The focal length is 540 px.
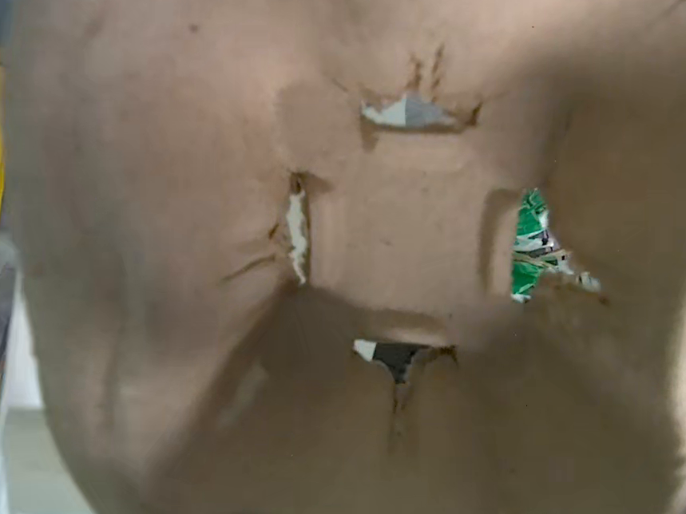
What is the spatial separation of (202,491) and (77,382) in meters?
0.026

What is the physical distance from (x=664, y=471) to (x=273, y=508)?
0.208 ft

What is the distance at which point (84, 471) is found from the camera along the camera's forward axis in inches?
3.19

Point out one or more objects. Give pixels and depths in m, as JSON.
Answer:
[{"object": "tan pulp cup carrier", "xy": [210, 66], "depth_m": 0.079}]

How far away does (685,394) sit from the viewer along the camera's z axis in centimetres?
7.4

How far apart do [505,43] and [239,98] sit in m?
0.040

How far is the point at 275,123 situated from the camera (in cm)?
9.3

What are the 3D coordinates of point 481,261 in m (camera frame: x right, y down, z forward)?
(0.028, 0.001, 0.106)

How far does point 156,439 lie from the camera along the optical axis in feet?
0.275

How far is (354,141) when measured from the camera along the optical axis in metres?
0.100

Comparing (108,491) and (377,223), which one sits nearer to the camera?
(108,491)

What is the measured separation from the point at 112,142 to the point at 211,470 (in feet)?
0.167

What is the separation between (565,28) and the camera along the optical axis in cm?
7.2

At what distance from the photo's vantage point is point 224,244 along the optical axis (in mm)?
90

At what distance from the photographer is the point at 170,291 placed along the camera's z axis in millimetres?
82

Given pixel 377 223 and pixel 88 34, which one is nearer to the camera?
pixel 88 34

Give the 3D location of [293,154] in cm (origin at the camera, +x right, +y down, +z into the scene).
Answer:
(-0.8, -1.6, 9.9)
